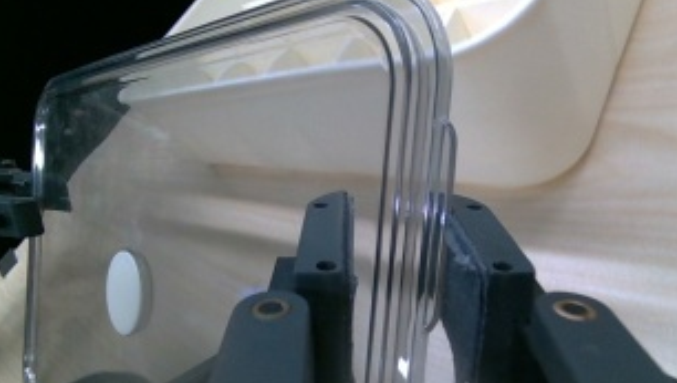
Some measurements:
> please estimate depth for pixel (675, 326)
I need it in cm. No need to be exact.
Roughly 13cm
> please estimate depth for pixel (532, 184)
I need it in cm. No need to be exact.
Roughly 18cm
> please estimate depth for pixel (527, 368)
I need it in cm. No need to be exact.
Roughly 7cm
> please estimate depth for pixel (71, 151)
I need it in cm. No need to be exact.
Roughly 28cm
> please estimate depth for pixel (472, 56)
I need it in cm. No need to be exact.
Roughly 14cm
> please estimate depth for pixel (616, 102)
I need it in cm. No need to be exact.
Roughly 19cm
